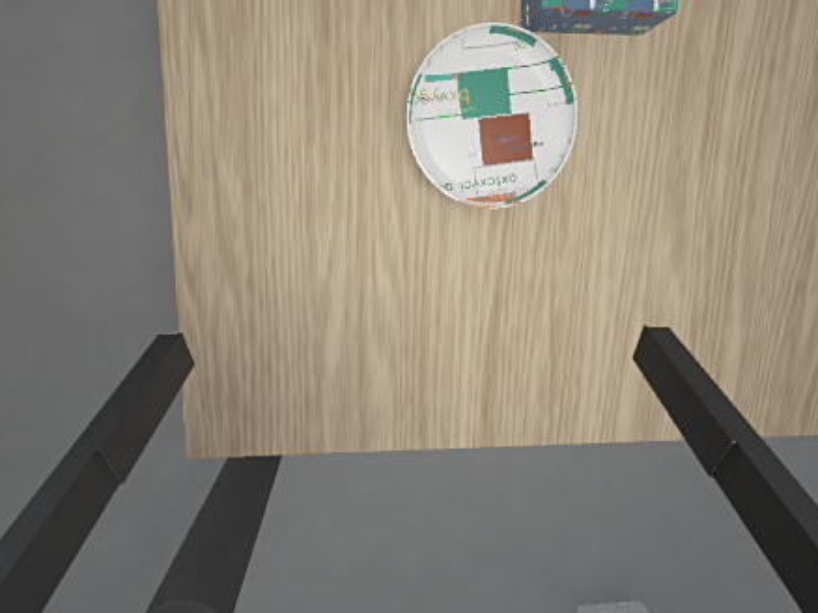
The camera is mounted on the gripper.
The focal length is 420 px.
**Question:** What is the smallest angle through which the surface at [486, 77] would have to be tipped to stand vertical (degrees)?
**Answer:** 90°.

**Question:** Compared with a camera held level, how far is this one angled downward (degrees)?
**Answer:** 75°.

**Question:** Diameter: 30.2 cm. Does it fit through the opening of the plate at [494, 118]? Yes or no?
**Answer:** No.

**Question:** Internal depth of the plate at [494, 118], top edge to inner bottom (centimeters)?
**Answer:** 1.6 cm.

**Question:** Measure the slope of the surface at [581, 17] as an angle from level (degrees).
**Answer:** 89°.

